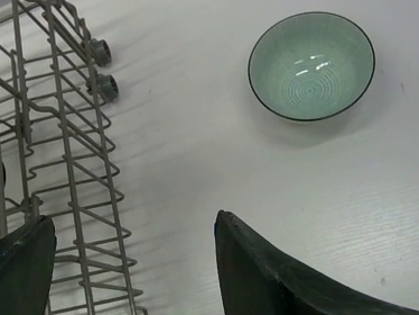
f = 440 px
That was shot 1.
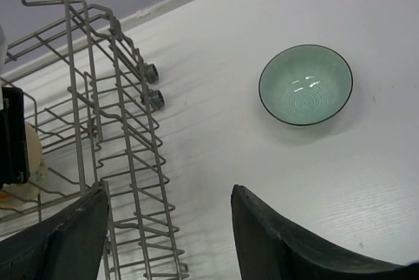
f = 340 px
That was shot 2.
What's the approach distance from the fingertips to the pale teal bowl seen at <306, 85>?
0.289m
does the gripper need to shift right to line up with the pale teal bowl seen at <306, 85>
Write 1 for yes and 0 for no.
1
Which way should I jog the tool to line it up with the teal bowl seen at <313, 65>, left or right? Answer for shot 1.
Right
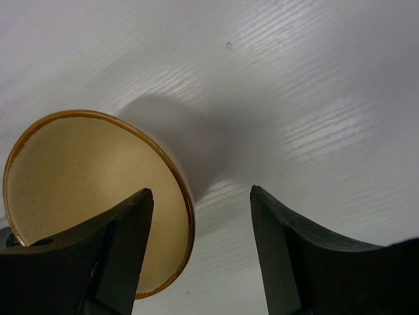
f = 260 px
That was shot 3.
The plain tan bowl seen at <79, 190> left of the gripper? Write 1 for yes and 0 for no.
1
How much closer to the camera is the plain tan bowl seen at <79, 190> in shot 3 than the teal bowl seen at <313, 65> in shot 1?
0.273m
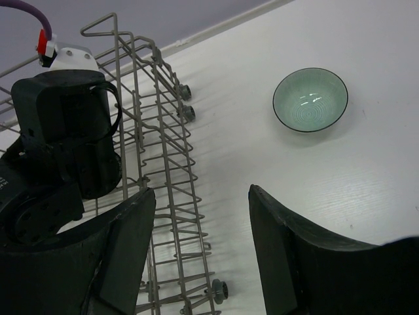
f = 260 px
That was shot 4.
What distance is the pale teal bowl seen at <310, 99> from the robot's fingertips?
0.361m
